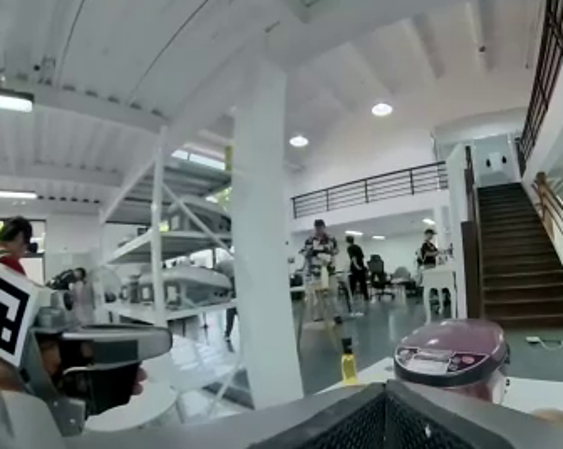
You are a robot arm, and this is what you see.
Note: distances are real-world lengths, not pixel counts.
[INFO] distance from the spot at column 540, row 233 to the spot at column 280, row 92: 4.24 meters
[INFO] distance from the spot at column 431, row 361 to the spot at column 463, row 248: 2.41 meters
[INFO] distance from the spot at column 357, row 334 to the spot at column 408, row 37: 6.44 meters
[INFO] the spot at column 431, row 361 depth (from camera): 0.39 meters
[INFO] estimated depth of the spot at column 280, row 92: 1.79 meters
